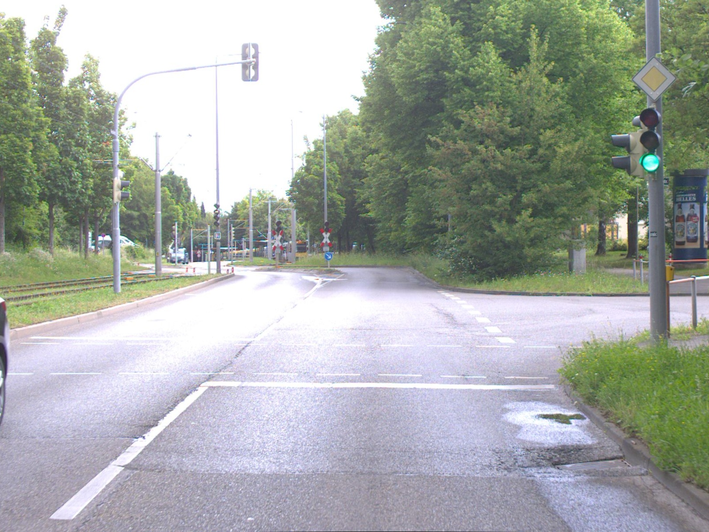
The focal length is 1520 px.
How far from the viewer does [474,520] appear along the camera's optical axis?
8383 millimetres

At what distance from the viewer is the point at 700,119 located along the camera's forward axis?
170 feet

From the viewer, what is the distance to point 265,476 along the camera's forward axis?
9851 millimetres

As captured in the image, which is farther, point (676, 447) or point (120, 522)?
point (676, 447)

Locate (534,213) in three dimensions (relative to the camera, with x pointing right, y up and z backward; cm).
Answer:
(630, 182, -5303)

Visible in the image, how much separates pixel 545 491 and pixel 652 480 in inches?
35.1

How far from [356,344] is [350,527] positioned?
14445 mm

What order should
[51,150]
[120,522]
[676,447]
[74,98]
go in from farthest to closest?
[74,98] → [51,150] → [676,447] → [120,522]

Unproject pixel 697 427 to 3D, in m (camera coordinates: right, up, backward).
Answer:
(2.23, -1.04, -9.84)

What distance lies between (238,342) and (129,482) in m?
13.2

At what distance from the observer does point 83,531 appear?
7895 mm

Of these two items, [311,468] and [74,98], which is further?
[74,98]

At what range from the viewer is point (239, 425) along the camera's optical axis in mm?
12225

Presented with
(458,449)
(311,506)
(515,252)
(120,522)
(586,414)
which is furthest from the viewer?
(515,252)

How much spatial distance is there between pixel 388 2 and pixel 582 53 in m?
11.0

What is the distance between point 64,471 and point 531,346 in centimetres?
1308

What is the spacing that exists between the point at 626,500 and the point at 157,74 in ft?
101

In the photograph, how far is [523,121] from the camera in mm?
52478

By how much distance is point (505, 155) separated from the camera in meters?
53.0

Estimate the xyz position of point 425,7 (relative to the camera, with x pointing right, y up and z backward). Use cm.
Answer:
(289, 1043, -6157)

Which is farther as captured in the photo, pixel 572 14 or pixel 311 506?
pixel 572 14

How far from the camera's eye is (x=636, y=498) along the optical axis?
9.10 meters

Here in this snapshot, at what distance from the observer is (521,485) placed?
9621 mm
